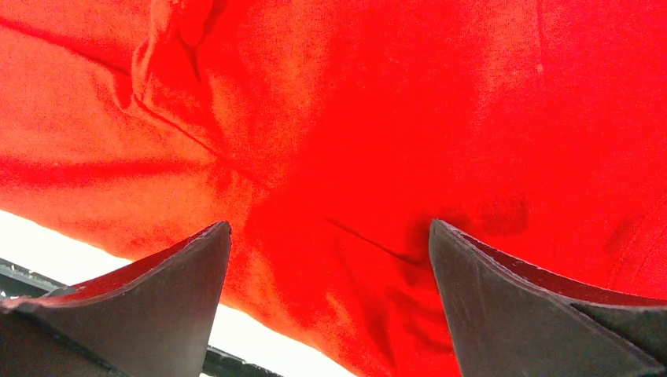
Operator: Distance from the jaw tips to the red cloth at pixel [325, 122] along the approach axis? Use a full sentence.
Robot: Measured along the approach axis, the fingertips are short of the red cloth at pixel [325, 122] by 0.034 m.
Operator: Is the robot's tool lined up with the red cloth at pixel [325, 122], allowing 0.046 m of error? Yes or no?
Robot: Yes.
